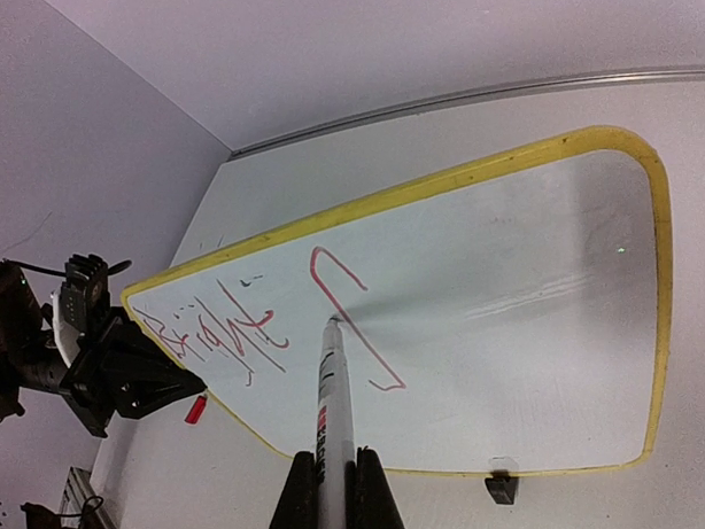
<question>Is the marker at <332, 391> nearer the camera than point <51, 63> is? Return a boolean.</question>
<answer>True</answer>
